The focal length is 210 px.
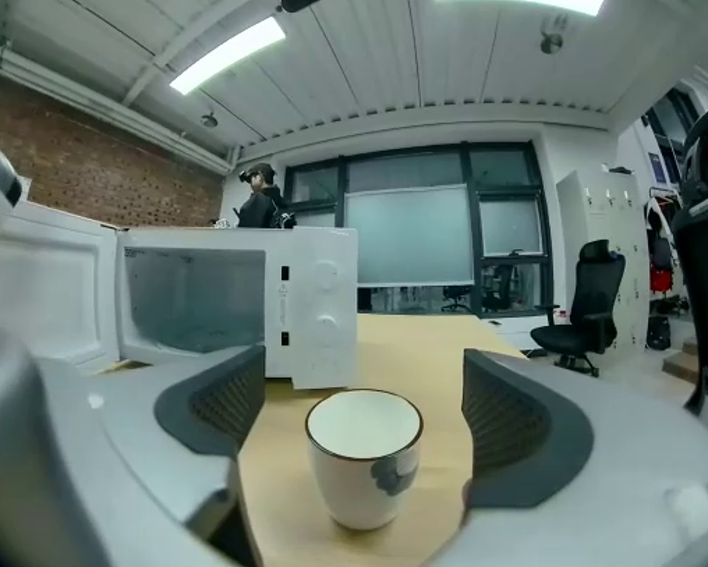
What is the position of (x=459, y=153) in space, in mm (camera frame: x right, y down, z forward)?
(1366, -1637, 2209)

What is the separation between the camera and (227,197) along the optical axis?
293.0cm

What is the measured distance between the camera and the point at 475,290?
2.265 m

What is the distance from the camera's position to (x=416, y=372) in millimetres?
375

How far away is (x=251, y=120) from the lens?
2.080 meters

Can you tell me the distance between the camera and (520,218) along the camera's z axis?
2.029m

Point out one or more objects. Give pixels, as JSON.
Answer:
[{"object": "white ceramic cup", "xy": [363, 457]}]

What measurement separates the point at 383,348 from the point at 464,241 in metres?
2.253

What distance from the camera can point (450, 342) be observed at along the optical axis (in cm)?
52.5

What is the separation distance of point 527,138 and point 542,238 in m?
1.295

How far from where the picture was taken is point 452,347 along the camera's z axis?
484mm

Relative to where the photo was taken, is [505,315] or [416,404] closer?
[416,404]

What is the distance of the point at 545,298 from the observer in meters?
1.979

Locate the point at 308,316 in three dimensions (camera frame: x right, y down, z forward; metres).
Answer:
(-0.065, 0.049, 0.300)

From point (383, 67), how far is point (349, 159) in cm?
137.6

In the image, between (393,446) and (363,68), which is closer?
(393,446)

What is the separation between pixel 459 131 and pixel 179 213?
3846 millimetres

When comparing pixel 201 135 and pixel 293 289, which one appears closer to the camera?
pixel 293 289
